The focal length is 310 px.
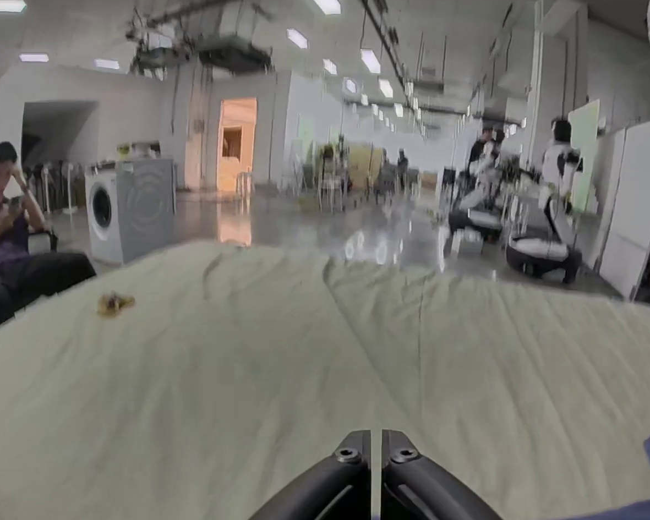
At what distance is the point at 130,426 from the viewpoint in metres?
0.296

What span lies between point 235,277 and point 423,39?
7757 mm

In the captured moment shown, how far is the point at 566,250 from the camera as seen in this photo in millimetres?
2171

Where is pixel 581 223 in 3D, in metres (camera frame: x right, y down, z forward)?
(3.232, -0.576, 3.085)

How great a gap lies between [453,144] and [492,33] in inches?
114.73

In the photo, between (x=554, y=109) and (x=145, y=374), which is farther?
(x=554, y=109)

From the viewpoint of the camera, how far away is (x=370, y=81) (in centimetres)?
668.3

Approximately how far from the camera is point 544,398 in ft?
1.147

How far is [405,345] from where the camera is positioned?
1.637 feet

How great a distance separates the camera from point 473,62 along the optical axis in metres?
5.881

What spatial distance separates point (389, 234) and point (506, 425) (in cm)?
361.6

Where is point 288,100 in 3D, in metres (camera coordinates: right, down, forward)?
(-0.873, -3.453, 6.291)

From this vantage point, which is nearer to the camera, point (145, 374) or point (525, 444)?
point (525, 444)

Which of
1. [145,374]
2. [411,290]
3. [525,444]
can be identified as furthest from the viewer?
[411,290]

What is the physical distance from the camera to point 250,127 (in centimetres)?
669.7

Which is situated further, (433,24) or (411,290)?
(433,24)

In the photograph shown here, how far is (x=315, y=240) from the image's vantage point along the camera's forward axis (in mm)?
3378

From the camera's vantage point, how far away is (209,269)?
2.700ft

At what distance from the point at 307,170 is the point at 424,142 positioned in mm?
2702

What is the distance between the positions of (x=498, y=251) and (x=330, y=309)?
3.223 metres

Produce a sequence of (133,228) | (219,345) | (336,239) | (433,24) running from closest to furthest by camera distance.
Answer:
(219,345), (133,228), (336,239), (433,24)

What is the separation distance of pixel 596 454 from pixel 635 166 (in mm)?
3253

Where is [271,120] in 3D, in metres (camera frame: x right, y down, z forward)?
(-1.242, -3.082, 6.516)
